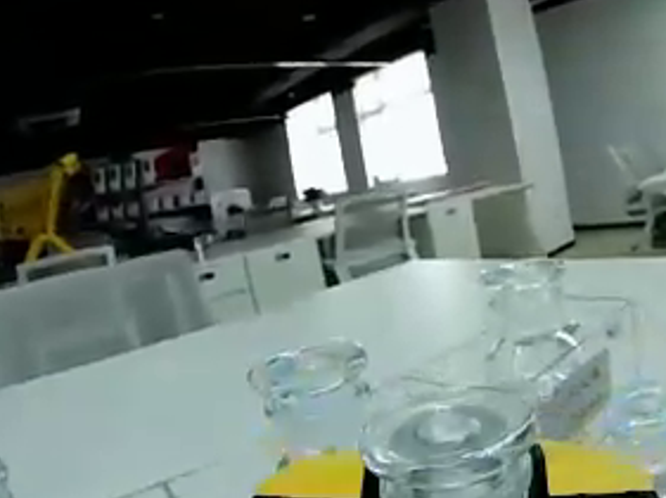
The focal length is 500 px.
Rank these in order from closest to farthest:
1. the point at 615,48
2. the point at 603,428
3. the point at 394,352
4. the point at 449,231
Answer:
1. the point at 603,428
2. the point at 394,352
3. the point at 449,231
4. the point at 615,48

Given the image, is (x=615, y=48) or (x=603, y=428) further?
(x=615, y=48)

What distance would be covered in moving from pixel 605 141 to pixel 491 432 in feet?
17.213

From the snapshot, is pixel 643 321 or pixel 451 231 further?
pixel 451 231

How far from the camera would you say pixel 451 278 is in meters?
0.929

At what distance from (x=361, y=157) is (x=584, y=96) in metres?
2.611

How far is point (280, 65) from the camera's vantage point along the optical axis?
5462mm

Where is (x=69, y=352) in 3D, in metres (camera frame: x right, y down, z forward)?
(-0.508, 0.199, 0.846)

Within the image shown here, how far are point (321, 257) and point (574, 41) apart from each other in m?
3.831

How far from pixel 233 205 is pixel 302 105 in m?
1.549

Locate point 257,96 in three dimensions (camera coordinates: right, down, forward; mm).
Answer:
(-1008, -1877, 6084)

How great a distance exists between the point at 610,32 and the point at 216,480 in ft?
17.259

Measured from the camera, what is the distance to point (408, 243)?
9.038 ft

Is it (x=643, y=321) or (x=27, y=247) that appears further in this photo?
(x=27, y=247)

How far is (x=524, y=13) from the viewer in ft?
13.394

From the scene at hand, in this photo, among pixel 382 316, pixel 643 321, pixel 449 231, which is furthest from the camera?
pixel 449 231

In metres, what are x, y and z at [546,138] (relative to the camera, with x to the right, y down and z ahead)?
(1.887, -0.982, 4.108)

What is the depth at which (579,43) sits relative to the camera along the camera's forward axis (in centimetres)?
444.4

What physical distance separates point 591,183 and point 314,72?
3456mm

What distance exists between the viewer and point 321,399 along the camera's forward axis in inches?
5.71

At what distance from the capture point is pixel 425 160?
5.327m

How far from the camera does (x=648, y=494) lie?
0.069 m

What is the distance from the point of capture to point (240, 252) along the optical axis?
237.7cm
